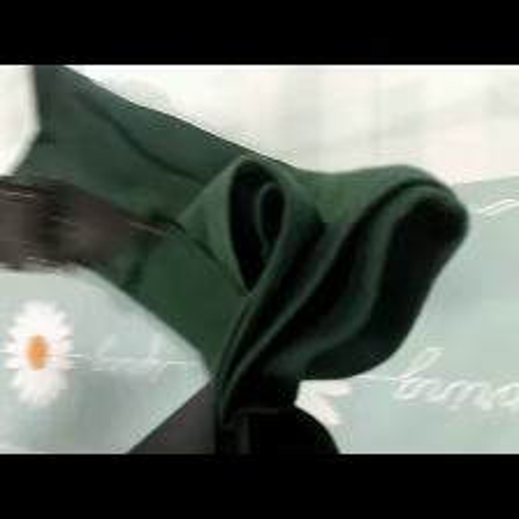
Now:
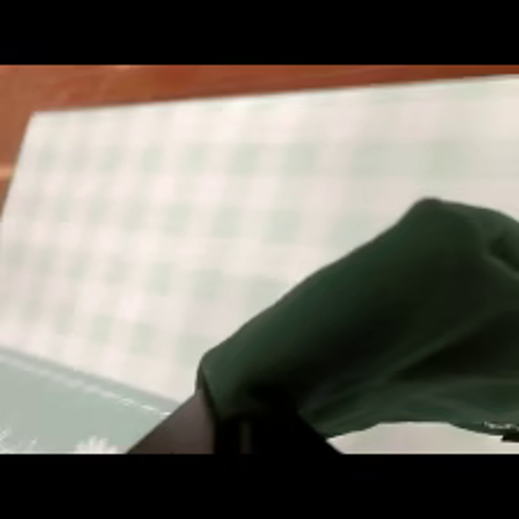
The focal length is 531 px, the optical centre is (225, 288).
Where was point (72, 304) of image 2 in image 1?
out of view
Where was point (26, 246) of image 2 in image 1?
out of view
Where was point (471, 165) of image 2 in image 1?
out of view
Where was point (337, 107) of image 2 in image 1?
out of view
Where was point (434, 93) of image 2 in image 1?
out of view
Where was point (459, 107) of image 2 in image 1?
out of view
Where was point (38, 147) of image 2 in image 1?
out of view
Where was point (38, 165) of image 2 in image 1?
out of view
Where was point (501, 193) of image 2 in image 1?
out of view
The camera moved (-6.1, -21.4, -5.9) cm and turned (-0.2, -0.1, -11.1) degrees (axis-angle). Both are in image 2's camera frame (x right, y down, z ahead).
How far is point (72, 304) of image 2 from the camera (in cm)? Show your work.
Same point in image 1: out of view, so can't triangulate
Depth ~ 75.5 cm
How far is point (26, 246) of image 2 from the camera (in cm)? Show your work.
Same point in image 1: out of view, so can't triangulate
Depth ~ 84.1 cm
